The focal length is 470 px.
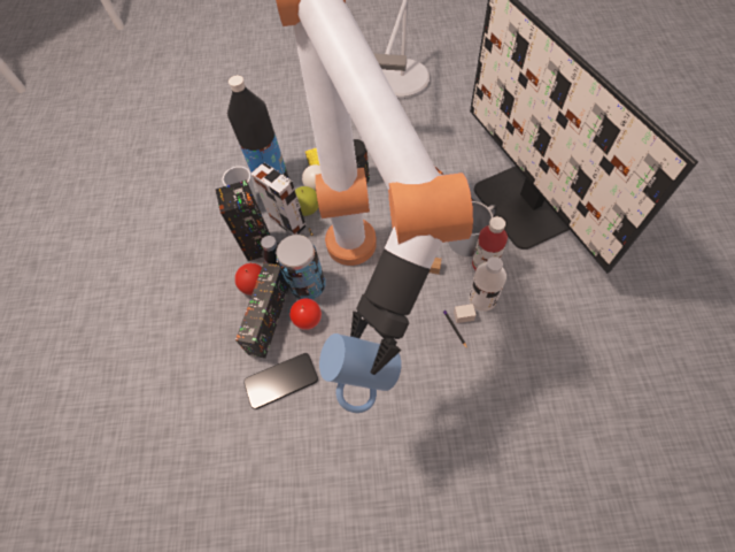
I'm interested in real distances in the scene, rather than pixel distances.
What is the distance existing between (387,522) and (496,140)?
0.865 m

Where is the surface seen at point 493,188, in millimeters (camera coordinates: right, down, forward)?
(312, -218, 1170)

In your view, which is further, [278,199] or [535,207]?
[535,207]

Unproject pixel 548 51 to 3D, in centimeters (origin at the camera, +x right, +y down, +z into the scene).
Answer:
(32.5, -40.4, 84.7)

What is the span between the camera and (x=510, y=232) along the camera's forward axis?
1.105m

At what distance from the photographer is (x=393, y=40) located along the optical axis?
109.3cm

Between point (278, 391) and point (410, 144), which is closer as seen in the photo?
point (410, 144)

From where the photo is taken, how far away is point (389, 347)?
0.617m

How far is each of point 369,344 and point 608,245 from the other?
55.0cm

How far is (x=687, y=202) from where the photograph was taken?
112.5 centimetres

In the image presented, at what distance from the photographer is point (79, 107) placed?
4.673 ft

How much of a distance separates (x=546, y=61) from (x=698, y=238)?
57.1 centimetres

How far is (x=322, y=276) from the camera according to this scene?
1.030 meters

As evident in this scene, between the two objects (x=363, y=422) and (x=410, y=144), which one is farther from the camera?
(x=363, y=422)

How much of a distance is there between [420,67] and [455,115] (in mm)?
205

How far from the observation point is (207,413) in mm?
958

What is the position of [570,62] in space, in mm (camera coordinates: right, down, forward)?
(348, -366, 809)

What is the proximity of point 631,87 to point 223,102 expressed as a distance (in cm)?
116.6

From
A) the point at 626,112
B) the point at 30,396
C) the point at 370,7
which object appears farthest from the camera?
the point at 370,7

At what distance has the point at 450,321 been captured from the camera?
1.012 metres

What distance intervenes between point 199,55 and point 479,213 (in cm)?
106.1

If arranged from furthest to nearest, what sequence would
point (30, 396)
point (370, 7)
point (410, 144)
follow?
1. point (370, 7)
2. point (30, 396)
3. point (410, 144)

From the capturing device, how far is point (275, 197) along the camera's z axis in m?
1.034
